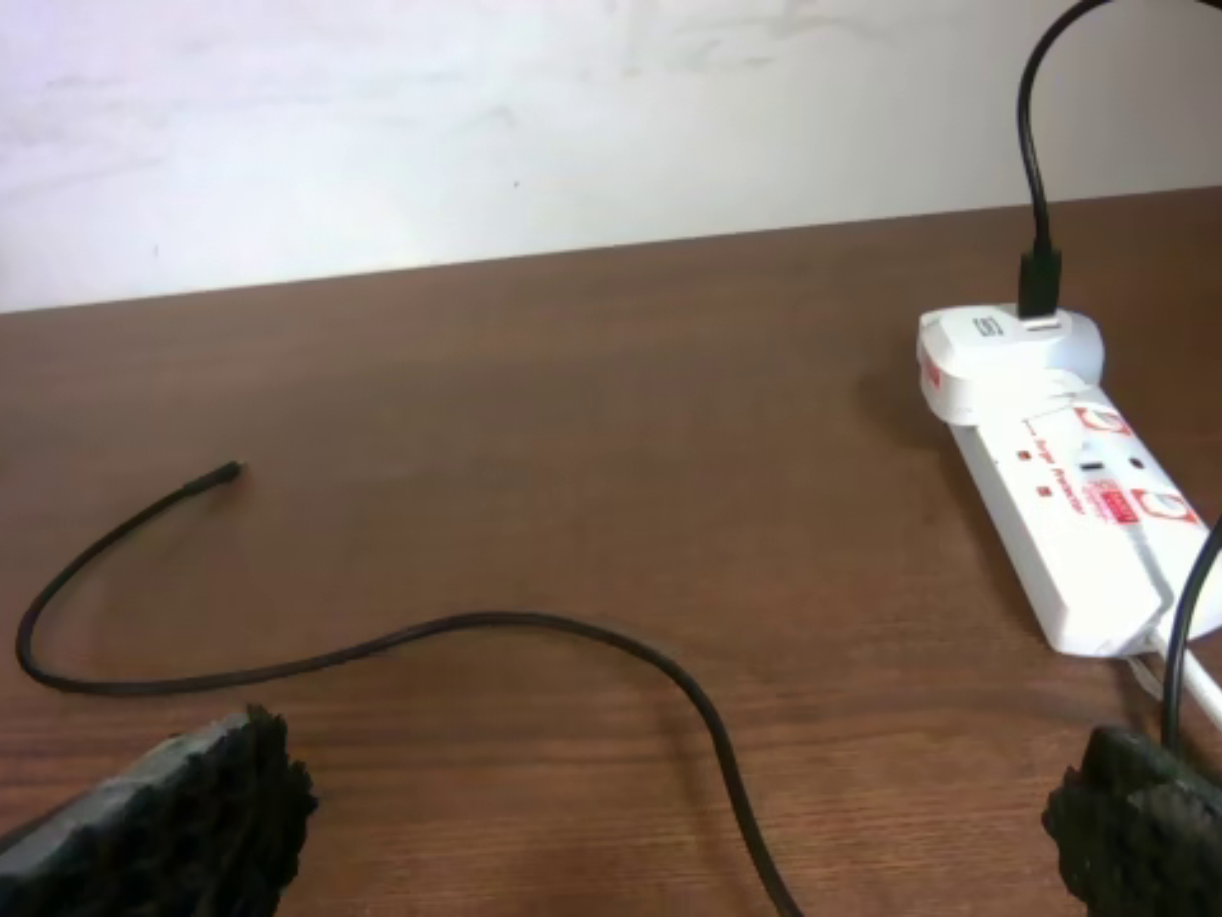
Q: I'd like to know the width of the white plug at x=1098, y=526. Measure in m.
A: 0.069 metres
